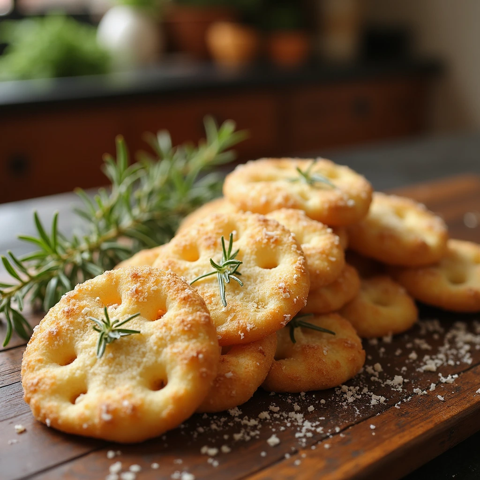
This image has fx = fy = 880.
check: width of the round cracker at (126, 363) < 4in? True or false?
true
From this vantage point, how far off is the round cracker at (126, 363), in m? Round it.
0.28
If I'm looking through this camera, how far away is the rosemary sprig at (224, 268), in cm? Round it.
30
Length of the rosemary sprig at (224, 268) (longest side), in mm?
25
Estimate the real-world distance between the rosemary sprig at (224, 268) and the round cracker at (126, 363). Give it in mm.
46
